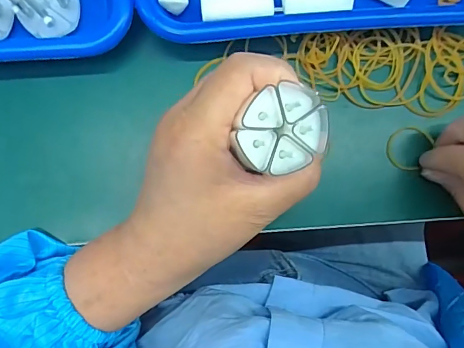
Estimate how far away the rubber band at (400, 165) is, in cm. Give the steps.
Endpoints: (420, 128), (395, 168)
Actual size ≈ 3.3 cm
Apparent size = √((420 − 395)² + (168 − 128)²) = 47 px
Focal length ≈ 410 px
Distance from the camera = focal length × actual size ÷ apparent size = 410 × 3.3 ÷ 47 = 28.8 cm
